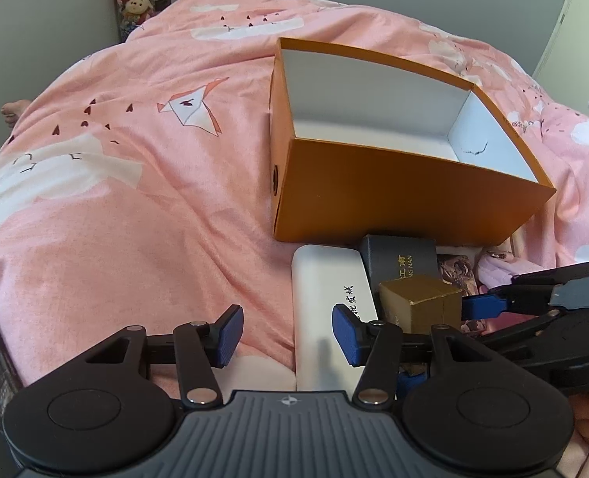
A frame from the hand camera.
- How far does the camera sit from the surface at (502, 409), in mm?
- 45 mm
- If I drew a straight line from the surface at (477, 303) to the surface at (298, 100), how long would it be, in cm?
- 32.6 cm
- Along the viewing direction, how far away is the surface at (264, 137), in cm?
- 33.8 cm
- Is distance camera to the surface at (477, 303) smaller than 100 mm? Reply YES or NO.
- NO
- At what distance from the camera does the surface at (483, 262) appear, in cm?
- 28.3 cm
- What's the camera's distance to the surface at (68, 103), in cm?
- 28.6 cm
